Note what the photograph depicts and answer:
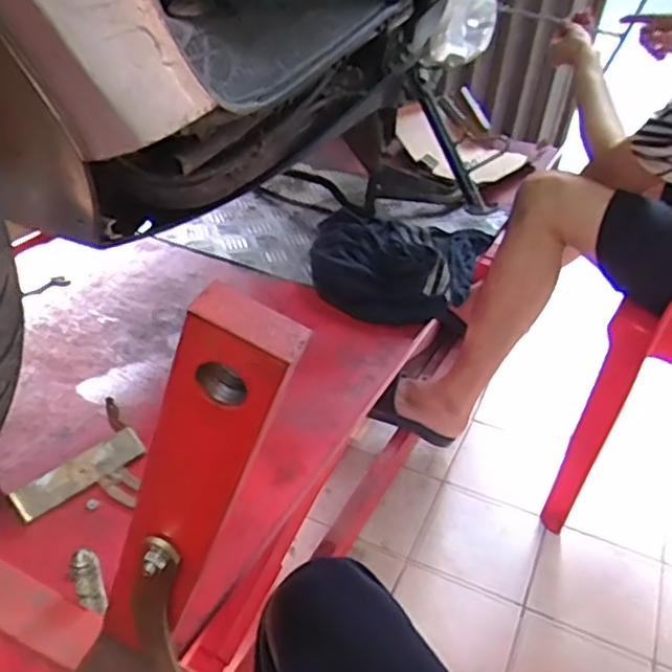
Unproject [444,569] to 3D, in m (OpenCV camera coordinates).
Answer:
(0.190, 0.411, 1.221)

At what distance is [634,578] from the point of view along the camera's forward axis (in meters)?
1.215

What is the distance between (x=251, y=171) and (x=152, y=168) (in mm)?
134

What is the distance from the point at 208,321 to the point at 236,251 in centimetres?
86.1

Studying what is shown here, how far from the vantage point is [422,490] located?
4.448 ft

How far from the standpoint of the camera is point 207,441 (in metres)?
0.279

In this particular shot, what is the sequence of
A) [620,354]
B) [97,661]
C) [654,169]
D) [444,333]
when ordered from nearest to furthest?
1. [97,661]
2. [654,169]
3. [620,354]
4. [444,333]

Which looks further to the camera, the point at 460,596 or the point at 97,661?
the point at 460,596

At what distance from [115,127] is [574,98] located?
3.846ft

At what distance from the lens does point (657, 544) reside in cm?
165.6

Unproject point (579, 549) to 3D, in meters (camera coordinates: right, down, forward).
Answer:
(0.442, 0.387, 1.263)

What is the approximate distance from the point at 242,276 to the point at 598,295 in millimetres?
772

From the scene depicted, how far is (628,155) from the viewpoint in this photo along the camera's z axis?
40.68 inches

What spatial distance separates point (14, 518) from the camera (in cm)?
61.4

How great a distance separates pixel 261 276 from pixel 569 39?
2.401 feet

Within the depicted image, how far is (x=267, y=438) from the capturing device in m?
0.720

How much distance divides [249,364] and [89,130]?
1.140 feet

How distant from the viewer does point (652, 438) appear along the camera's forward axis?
1542 mm

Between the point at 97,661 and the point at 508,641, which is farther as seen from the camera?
the point at 508,641

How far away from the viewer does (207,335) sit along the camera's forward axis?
0.768 feet

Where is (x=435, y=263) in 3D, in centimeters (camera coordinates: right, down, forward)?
(13.7, -10.0, 95.5)

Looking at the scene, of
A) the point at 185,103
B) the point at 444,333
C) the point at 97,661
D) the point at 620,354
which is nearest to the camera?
the point at 97,661

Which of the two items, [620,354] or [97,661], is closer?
[97,661]
